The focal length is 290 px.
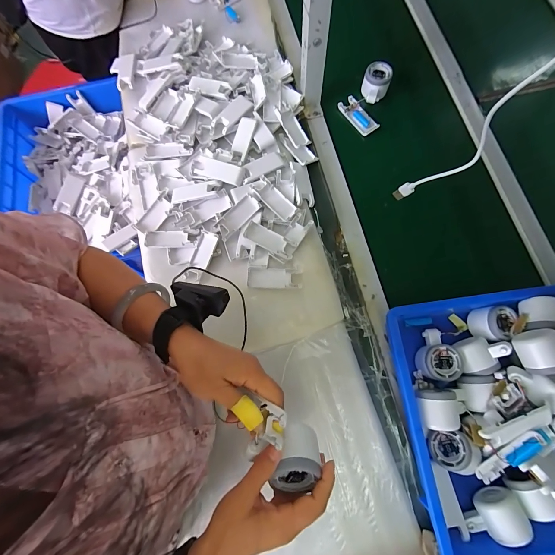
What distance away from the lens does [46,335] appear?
0.706 ft

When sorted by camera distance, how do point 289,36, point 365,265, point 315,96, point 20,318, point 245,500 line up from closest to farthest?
point 20,318 → point 245,500 → point 365,265 → point 315,96 → point 289,36

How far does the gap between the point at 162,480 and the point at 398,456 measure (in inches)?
15.01

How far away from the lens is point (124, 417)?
0.835 feet

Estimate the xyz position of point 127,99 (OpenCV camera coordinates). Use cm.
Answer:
(-35.4, -42.1, 68.3)

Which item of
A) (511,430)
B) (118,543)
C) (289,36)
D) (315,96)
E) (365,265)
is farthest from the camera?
(289,36)

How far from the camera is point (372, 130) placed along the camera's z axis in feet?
2.14

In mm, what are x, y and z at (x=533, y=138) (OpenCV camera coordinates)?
(649, -353, 733)

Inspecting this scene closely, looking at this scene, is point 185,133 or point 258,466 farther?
point 185,133

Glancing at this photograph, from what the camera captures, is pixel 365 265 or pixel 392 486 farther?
pixel 365 265

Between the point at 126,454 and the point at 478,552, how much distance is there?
0.50 m

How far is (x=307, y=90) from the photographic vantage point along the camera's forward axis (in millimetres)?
631

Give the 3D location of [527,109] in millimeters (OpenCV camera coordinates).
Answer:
(622, -417, 720)

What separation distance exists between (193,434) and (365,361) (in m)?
0.32

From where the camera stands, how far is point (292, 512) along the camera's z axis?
28.3cm

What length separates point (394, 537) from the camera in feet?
1.44

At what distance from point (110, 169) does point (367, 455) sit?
2.708ft

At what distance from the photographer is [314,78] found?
60.5 cm

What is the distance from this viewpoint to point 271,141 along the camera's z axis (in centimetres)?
61.9

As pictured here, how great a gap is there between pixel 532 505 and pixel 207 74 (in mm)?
1002

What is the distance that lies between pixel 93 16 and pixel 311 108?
57.2cm

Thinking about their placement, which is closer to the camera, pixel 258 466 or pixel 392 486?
pixel 258 466

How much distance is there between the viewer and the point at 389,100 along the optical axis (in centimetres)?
66.6
